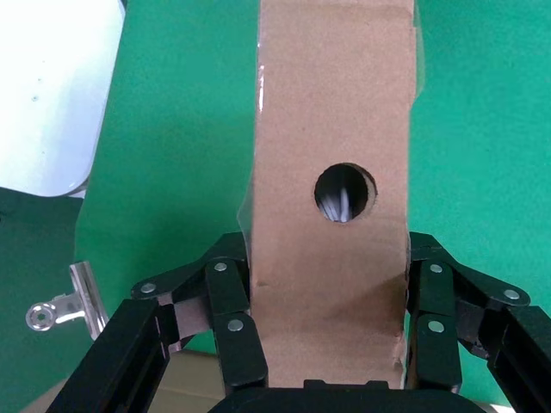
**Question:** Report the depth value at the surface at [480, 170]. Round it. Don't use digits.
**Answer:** Thirty-five centimetres

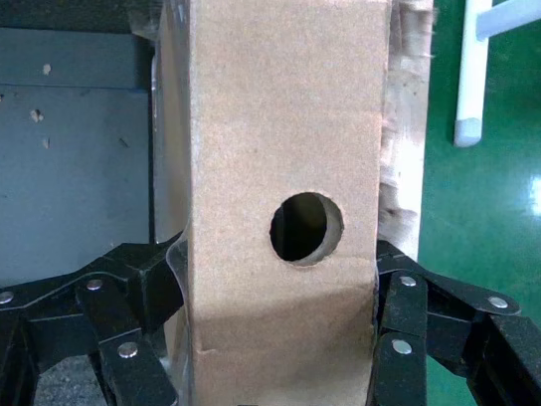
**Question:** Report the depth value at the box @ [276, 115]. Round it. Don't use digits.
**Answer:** Eleven centimetres

